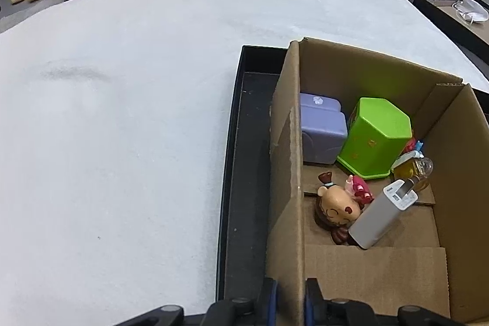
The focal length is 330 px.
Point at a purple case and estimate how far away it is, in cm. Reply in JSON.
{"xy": [321, 127], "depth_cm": 23.5}
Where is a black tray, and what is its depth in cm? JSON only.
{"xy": [233, 188], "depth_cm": 25.8}
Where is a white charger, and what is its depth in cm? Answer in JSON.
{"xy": [382, 219], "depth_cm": 21.8}
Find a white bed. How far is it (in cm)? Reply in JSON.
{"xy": [98, 136], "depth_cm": 26.0}
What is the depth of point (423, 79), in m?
0.236
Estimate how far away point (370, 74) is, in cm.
23.7
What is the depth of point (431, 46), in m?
0.434
